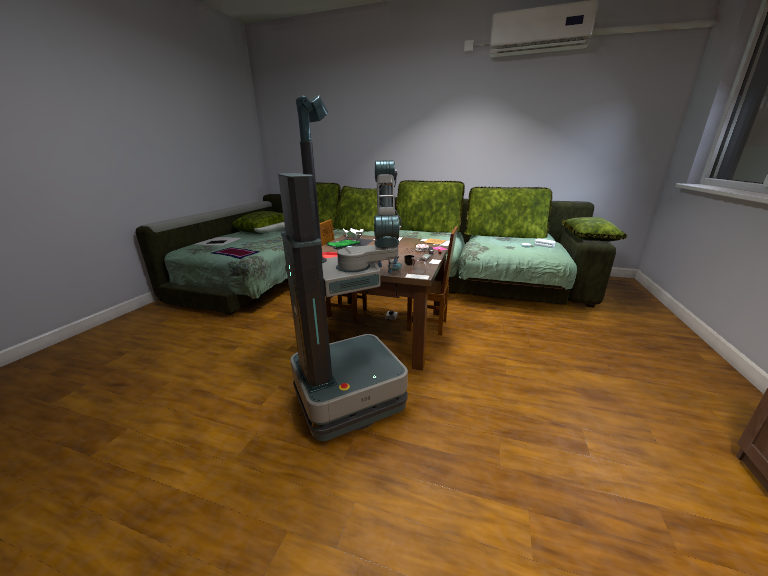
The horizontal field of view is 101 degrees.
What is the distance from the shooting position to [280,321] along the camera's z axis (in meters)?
2.597

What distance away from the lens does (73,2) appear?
87.88 inches

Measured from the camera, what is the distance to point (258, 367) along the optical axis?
2.031 metres

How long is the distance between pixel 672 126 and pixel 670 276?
1352mm

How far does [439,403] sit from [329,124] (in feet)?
11.237

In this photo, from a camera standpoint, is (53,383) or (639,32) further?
(639,32)

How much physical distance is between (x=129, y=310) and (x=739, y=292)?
4.515 meters

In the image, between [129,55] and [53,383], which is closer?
[53,383]

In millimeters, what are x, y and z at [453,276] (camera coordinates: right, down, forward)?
(641, -106, 2957)

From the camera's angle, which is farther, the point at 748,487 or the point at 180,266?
the point at 180,266

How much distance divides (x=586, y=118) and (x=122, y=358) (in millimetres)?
4302

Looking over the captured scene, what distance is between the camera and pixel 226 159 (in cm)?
364.3

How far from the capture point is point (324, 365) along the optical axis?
1432mm

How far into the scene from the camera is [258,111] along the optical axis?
4008mm

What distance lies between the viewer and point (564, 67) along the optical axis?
9.668 ft

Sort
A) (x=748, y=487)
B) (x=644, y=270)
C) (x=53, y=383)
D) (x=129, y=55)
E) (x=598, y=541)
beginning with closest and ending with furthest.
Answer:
(x=598, y=541) → (x=748, y=487) → (x=53, y=383) → (x=129, y=55) → (x=644, y=270)

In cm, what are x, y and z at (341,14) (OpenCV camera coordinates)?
(-44.3, -285.1, 334.3)

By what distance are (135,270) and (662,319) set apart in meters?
4.422

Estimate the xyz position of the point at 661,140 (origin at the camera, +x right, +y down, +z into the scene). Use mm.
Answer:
(2530, -1345, 2924)

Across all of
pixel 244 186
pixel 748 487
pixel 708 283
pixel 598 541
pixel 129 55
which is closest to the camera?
pixel 598 541

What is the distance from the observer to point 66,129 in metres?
2.269

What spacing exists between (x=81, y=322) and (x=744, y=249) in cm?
463.1

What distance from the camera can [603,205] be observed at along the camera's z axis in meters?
3.245
